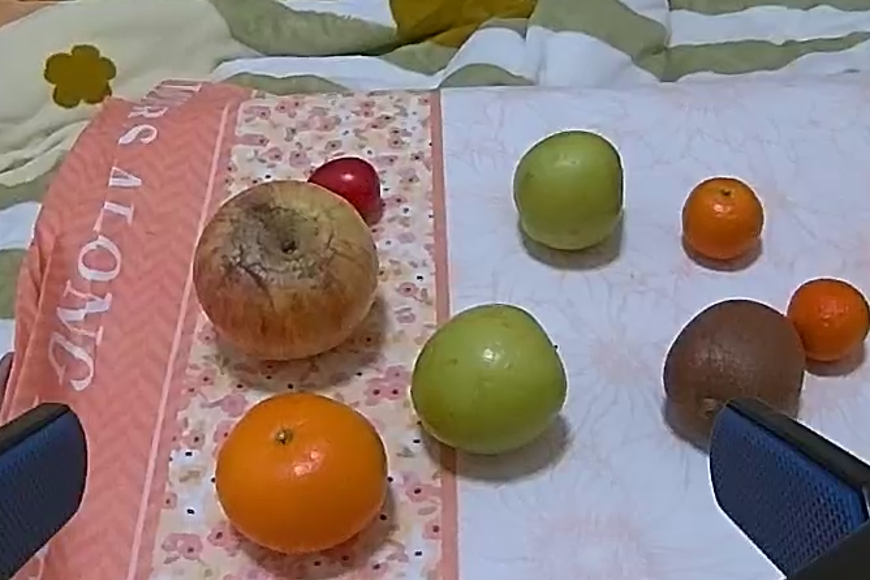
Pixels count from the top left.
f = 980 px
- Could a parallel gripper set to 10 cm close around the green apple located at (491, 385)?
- yes
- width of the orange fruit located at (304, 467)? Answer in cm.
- 5.8 cm
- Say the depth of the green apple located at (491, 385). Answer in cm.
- 33.3 cm
